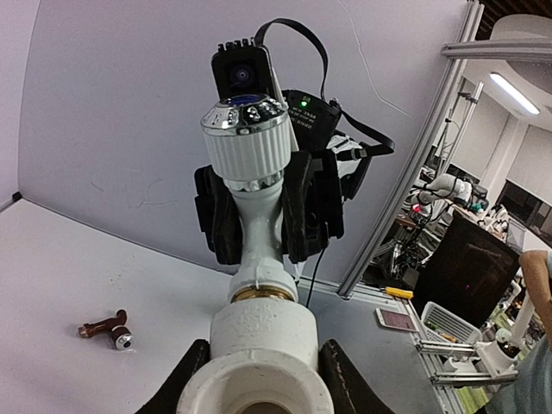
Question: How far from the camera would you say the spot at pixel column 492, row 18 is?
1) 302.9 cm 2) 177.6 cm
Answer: 2

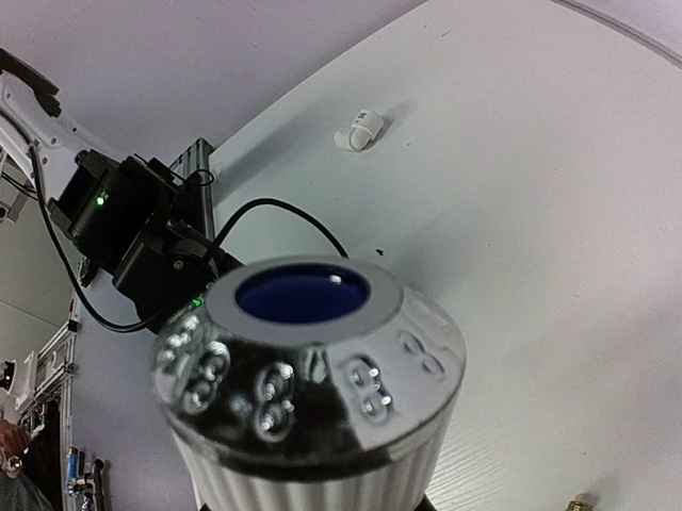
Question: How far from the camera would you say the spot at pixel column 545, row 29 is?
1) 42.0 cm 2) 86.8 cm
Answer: 1

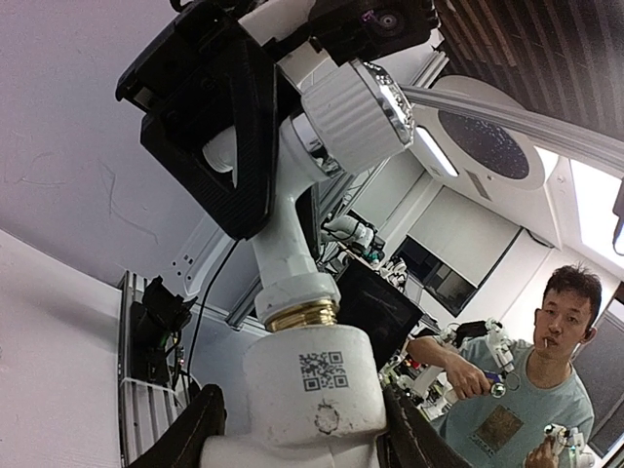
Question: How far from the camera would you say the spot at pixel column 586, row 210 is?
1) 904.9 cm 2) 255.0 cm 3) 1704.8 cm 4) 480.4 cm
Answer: 2

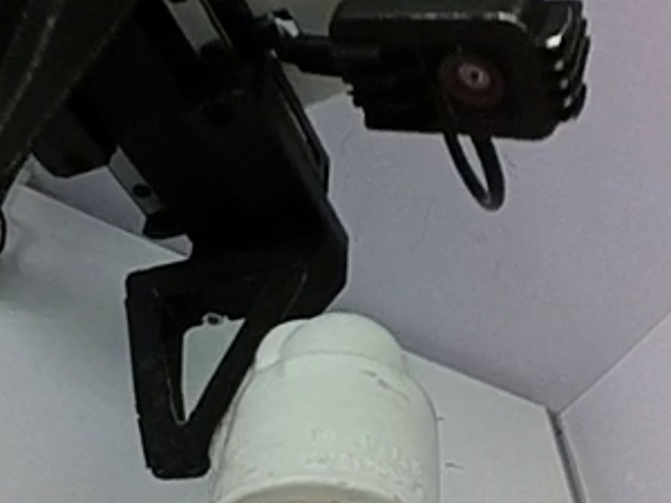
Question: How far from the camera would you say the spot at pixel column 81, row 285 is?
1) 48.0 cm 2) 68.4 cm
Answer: 2

